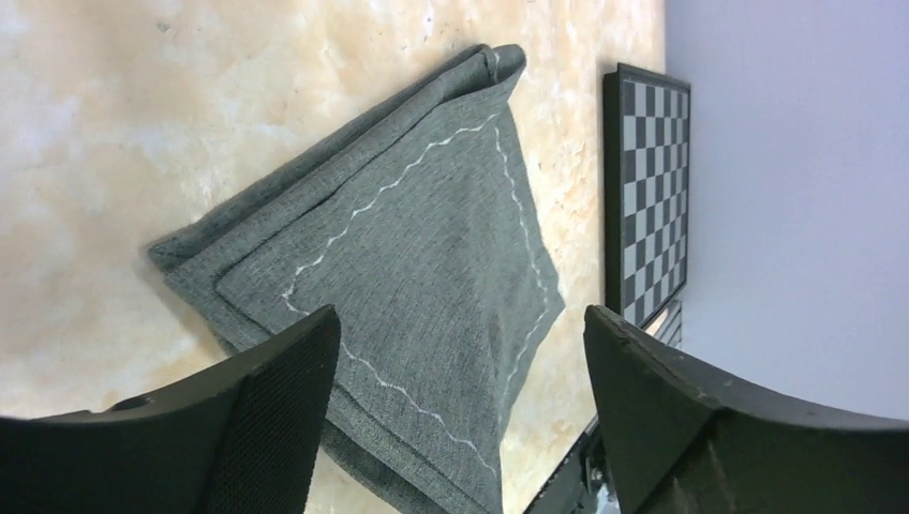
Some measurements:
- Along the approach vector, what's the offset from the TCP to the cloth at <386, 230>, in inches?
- 3.7 in
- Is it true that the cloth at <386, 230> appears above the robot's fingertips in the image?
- yes
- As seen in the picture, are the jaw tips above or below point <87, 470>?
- above
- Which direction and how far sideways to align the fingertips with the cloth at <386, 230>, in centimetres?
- 4.2 cm left
